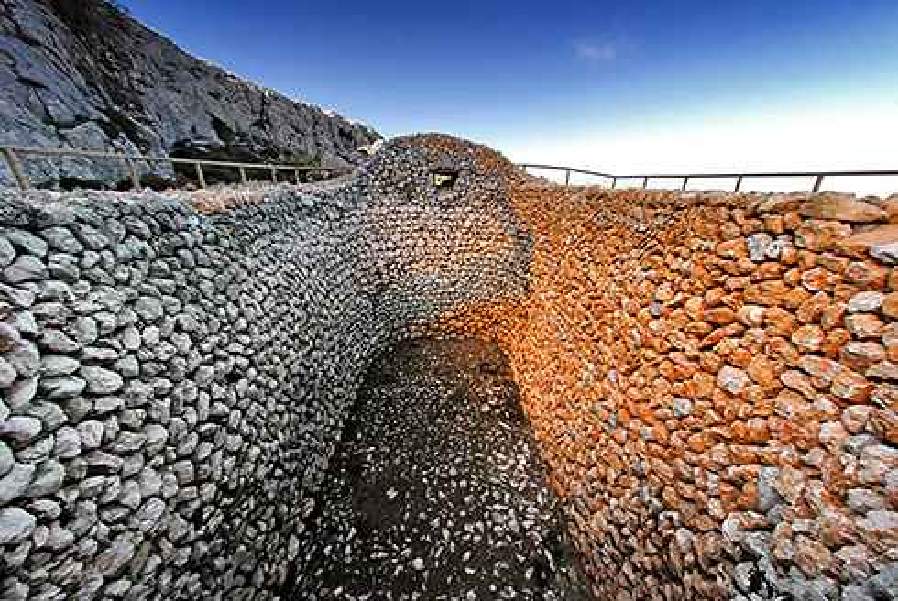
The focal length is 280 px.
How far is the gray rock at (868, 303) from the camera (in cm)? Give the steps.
Edges: (847, 302), (883, 301)
Real span ≈ 32.3 cm
Apparent span = sqrt((883 - 847)^2 + (302 - 301)^2) = 36 px
Distance from the camera = focal length * real span / apparent span = 280 * 32.3 / 36 = 251.2 cm
